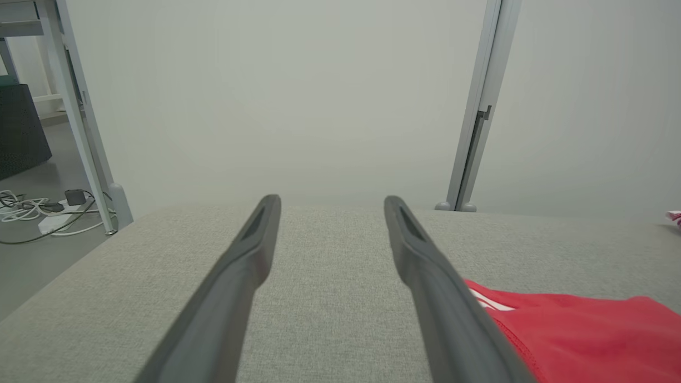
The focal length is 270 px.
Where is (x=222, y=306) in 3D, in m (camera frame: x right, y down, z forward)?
(-0.027, 0.026, 0.062)

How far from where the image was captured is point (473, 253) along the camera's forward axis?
34.2 centimetres

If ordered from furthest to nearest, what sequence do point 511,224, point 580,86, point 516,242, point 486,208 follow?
point 486,208 > point 580,86 > point 511,224 > point 516,242

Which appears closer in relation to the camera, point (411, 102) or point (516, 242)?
point (516, 242)

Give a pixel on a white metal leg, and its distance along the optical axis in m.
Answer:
(75, 118), 0.816 m

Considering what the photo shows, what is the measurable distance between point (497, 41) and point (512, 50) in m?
0.040

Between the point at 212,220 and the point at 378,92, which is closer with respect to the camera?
the point at 212,220

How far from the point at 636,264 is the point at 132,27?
1.044 m

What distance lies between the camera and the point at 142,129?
74.0 cm

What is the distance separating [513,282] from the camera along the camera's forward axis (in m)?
0.294

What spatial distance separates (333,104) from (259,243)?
2.088 ft

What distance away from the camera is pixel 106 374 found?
204mm

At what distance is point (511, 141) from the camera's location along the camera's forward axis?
67.8 centimetres

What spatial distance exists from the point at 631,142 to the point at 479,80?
434 mm

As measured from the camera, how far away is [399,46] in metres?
0.603

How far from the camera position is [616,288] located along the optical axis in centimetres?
28.5

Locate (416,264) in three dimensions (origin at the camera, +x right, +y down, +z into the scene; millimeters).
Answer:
(21, 20, 76)

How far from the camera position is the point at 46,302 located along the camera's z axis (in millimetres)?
274
